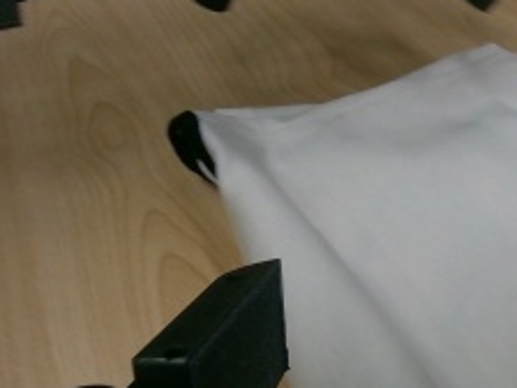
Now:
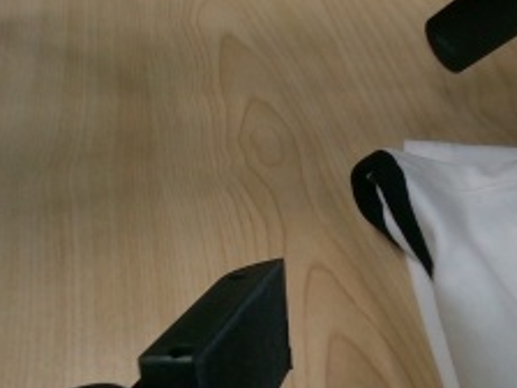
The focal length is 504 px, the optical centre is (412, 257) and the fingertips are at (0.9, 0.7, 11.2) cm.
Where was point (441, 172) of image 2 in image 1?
[245, 124]
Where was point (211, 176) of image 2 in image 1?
[62, 163]
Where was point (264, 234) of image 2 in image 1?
[109, 197]
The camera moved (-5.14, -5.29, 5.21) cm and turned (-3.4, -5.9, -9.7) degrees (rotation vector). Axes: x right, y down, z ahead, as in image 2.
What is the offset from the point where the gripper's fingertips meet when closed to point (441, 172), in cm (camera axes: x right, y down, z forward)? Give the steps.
In image 1: (245, 124)
Lens distortion: small
With the camera's turn undone = (245, 124) rotated by (3.4, 5.9, 9.7) degrees = (325, 74)
Disparity in x = 325 - 441 = -116 px
Pixels from centre = 325 - 412 = -87 px
Depth = (focal length * move right - pixels from centre * move ahead) / disparity = (504 * (-5.14) - (-87) * 5.21) / (-116) = (-2590.56 - (-453.27)) / (-116) = -2137.29 / (-116) = 18.4 cm
Right of the camera = (x - centre x) * depth / focal length = (441 - 412) * 18.4 / 504 = 1.1 cm
Down from the camera = (y - centre y) * depth / focal length = (172 - 257) * 18.4 / 504 = -3.1 cm
From the fingertips = (right, down, depth) - fingertips = (1.1, -3.1, 18.4) - (0.9, 0.7, 11.2) = (0.2, -3.8, 7.2) cm
Would the fingertips close on that exact spot? no
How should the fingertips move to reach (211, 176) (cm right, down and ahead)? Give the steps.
In image 1: (62, 163)
Lens distortion: small
With the camera's turn undone = (62, 163) rotated by (3.4, 5.9, 9.7) degrees = (151, 87)
Disparity in y = 87 - 176 = -89 px
Pixels from centre = 87 - 257 = -170 px
Depth = (focal length * move down - pixels from centre * move ahead) / disparity = (504 * (-5.29) - (-170) * 5.21) / (-89) = (-2666.16 - (-885.7)) / (-89) = -1780.46 / (-89) = 20.0 cm
Right of the camera = (x - centre x) * depth / focal length = (211 - 412) * 20.0 / 504 = -8.0 cm
Down from the camera = (y - centre y) * depth / focal length = (176 - 257) * 20.0 / 504 = -3.2 cm
From the fingertips = (right, down, depth) - fingertips = (-8.0, -3.2, 20.0) - (0.9, 0.7, 11.2) = (-8.9, -3.9, 8.8) cm
Would the fingertips close on that exact spot? no
